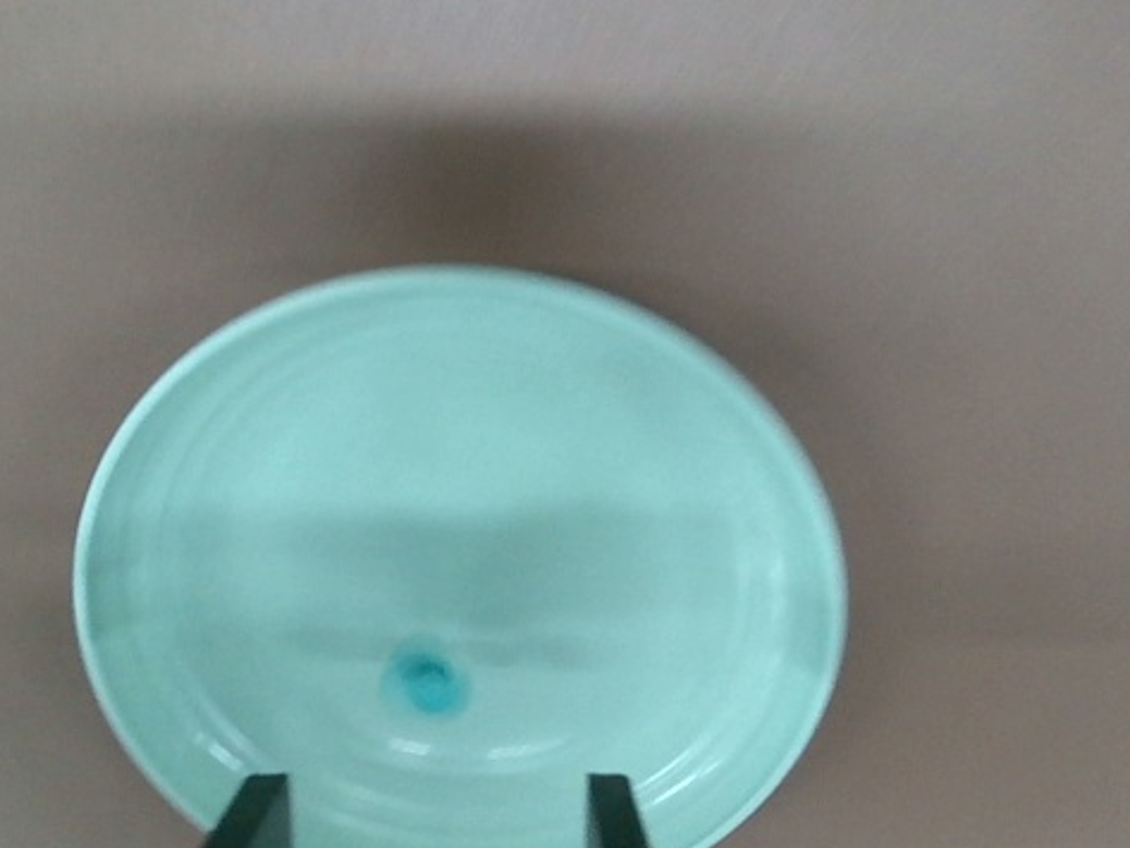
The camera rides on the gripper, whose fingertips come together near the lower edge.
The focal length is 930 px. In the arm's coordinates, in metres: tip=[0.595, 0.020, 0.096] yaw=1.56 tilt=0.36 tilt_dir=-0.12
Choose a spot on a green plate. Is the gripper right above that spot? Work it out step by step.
Green plate: at (447, 543)
Where the gripper would land: (469, 540)
Gap right in the image ≈ -0.006 m
Gap up in the image ≈ -0.001 m
Image right, in the arm's axes = (cos(yaw), sin(yaw)) = (cos(1.56), sin(1.56)) = (0.011, 1.000)
Image up, in the arm's axes = (-sin(yaw), cos(yaw)) = (-1.000, 0.011)
Move = gap right × image right + gap up × image up = -0.006 × (0.011, 1.000) + (-0.001) × (-1.000, 0.011) = (0.001, -0.006) m
Target = tip + move = (0.595, 0.020) + (0.001, -0.006) = (0.596, 0.014) m
Length of the move = √(0.001² + (-0.006)²) = 0.006 m
Lined up (within 0.02 m)? 0.006 < 0.02, so yes
